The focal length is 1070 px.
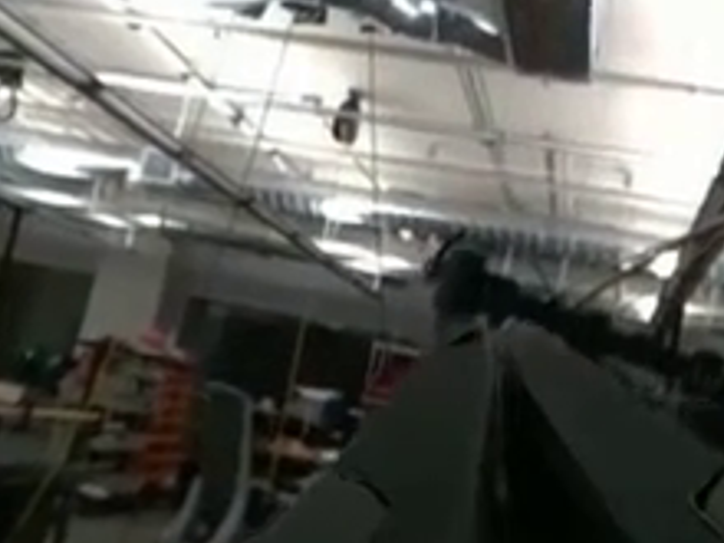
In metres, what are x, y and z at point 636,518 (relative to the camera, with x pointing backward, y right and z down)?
(-0.068, 0.017, 0.015)

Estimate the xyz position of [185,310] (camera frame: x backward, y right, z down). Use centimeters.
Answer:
(-520.7, -84.3, 18.2)

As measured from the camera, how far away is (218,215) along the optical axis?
5362mm

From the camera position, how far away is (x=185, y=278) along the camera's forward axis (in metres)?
5.276

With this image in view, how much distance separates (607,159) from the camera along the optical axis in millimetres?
5050

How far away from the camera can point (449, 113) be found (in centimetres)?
503.7

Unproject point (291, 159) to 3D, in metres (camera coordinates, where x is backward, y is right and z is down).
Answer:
(-5.315, -0.349, -0.563)

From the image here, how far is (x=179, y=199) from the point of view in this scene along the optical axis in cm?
538.2

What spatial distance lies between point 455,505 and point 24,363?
5.250 m

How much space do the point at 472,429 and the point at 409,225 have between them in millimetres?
5203

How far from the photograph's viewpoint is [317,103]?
203.38 inches

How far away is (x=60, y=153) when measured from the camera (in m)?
5.419

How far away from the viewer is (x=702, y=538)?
0.064m

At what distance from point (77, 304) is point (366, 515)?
531.3 cm

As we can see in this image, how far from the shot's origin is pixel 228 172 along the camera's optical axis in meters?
5.394

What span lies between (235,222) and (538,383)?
17.418ft
